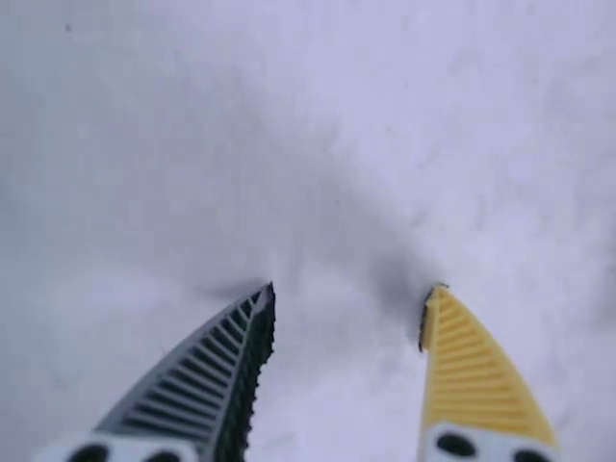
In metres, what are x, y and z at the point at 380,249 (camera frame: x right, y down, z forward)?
(0.020, 0.005, 0.122)

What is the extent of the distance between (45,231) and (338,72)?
3.54 inches

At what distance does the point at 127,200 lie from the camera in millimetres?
118

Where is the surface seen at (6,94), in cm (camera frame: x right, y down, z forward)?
(-7.7, -3.5, 11.0)

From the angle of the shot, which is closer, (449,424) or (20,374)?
(449,424)

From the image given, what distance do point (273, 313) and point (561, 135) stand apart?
0.297ft

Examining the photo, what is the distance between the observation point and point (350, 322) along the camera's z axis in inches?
5.06

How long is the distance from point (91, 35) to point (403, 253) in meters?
0.097

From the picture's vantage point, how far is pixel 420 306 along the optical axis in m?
0.127

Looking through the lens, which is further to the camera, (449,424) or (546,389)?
(546,389)

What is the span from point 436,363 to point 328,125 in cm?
6.4

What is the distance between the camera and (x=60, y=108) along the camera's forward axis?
11.1cm

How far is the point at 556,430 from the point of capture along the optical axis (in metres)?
0.140

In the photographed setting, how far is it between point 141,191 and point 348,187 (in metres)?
0.056

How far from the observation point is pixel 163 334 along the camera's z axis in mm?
129

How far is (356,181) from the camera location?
116 mm

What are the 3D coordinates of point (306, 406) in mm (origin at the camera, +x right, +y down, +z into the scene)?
(-1, 55, 137)

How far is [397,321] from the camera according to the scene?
0.422 ft

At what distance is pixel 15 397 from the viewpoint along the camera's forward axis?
13.7 cm

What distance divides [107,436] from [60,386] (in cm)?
7.6
